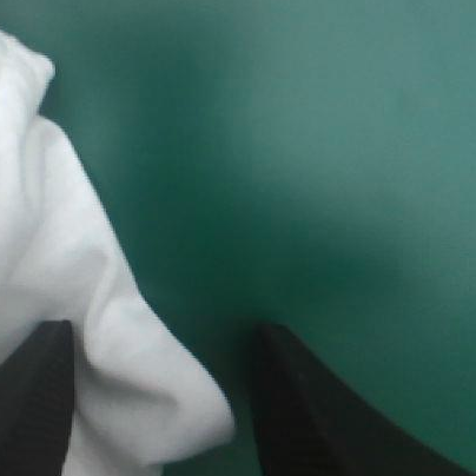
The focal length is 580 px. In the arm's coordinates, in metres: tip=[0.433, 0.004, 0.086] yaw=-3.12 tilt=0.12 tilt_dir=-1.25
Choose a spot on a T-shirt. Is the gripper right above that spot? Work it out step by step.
T-shirt: at (158, 392)
Spot straight below the gripper: (162, 364)
Offset right in the picture ≈ 0.000 m
Offset up in the picture ≈ -0.006 m
Picture right, in the arm's axes = (cos(yaw), sin(yaw)) = (cos(-3.12), sin(-3.12)) = (-1.000, -0.022)
Picture up, in the arm's axes = (-sin(yaw), cos(yaw)) = (0.022, -1.000)
Move = offset right × picture right + offset up × picture up = 0.000 × (-1.000, -0.022) + (-0.006) × (0.022, -1.000) = (0.000, 0.006) m
Goal = tip + move = (0.433, 0.004) + (0.000, 0.006) = (0.433, 0.010) m
Distance to move = √(0.000² + 0.006²) = 0.006 m
Lined up (within 0.02 m)? 0.006 < 0.02, so yes
